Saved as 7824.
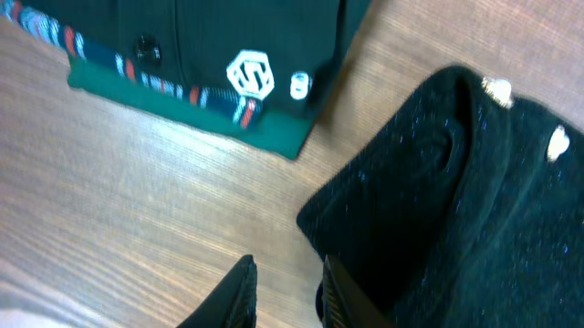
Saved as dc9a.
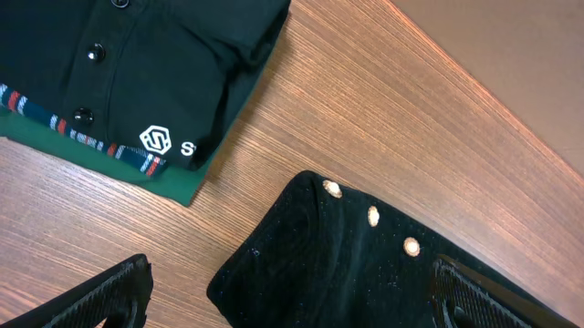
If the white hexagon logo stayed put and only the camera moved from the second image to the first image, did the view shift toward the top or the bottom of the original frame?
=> the bottom
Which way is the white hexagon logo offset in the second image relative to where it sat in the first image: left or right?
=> left
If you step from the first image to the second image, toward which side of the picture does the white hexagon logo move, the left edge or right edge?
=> left edge
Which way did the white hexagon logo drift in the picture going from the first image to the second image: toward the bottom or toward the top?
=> toward the bottom
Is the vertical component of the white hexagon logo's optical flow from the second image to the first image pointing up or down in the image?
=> up
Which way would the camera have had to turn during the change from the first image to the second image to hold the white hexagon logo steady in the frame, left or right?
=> left
